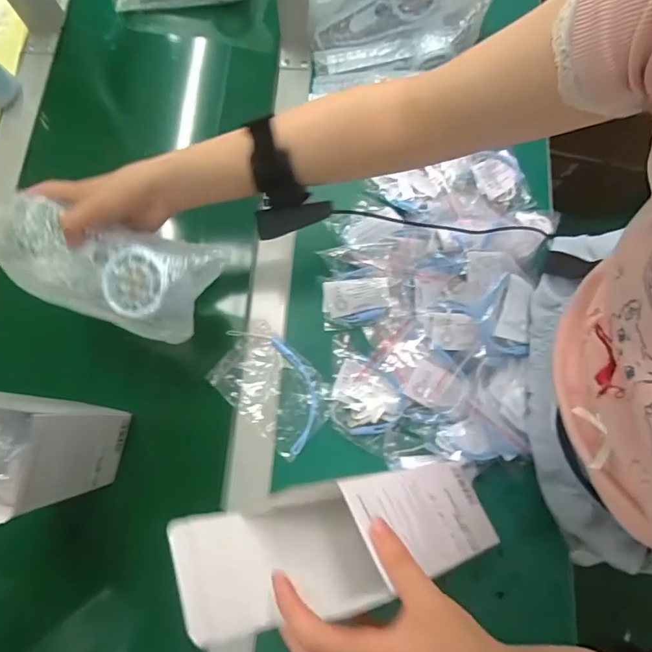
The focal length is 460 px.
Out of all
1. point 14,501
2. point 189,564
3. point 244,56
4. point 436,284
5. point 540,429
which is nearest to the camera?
point 189,564

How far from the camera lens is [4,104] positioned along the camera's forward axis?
1.818 ft

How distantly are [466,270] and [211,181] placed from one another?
0.913 feet

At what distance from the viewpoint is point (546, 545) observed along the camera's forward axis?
0.47m

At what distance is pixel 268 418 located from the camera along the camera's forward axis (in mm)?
494

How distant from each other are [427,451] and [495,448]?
0.07 meters

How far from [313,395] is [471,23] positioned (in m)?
0.46

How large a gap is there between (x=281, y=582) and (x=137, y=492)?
0.28 m

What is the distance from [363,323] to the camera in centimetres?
50.8

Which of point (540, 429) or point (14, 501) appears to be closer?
point (14, 501)

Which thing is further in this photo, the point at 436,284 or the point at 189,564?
the point at 436,284

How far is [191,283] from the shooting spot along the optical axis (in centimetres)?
38.0

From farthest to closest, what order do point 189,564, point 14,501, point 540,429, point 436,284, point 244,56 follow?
point 244,56
point 436,284
point 540,429
point 14,501
point 189,564

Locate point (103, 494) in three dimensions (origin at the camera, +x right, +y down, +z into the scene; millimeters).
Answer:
(-231, 174, 480)

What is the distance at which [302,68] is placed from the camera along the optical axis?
0.58 m

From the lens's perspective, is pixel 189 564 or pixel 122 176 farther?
pixel 122 176

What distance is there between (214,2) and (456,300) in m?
0.51

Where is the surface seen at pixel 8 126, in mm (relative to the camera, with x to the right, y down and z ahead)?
(-402, -252, 558)

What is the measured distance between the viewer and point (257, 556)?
1.034ft

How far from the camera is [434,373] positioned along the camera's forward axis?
48.5 cm

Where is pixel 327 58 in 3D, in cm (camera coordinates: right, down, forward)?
(0.2, -31.4, 52.9)

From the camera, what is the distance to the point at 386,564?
0.28 m

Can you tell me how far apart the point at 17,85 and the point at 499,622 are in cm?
81.7
